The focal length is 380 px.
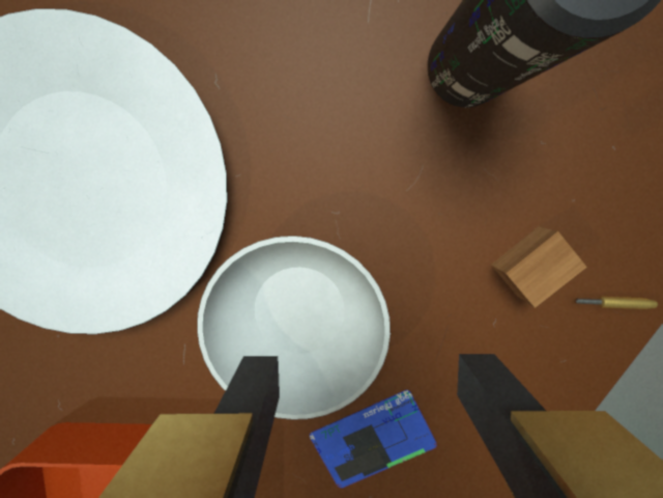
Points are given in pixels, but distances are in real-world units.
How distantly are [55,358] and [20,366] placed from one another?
0.095 feet

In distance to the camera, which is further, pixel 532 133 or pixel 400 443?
pixel 400 443

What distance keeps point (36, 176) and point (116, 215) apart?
2.32 inches

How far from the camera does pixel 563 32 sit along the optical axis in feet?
0.419

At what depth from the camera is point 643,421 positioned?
38.72 inches

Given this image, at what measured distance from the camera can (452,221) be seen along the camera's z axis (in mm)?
269

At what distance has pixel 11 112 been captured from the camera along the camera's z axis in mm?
256

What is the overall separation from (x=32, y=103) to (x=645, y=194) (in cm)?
41.8

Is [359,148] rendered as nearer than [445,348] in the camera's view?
Yes

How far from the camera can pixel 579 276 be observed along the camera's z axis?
0.900 ft

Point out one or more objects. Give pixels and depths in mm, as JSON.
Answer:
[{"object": "plate", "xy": [99, 175], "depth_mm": 263}, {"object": "can", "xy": [519, 42], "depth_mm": 145}, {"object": "card", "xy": [373, 439], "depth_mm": 299}, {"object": "plug", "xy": [620, 302], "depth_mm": 269}, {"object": "bowl", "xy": [296, 322], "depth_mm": 280}, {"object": "block", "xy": [539, 266], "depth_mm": 248}]

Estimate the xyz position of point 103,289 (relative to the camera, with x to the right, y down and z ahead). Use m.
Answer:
(-0.161, 0.029, 0.272)

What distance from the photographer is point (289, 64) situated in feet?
0.828

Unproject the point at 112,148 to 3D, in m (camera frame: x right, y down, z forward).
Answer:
(-0.148, -0.068, 0.260)

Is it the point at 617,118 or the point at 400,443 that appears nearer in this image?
the point at 617,118

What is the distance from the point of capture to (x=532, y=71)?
167 mm

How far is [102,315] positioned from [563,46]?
0.303 metres

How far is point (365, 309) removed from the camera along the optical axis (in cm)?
26.4
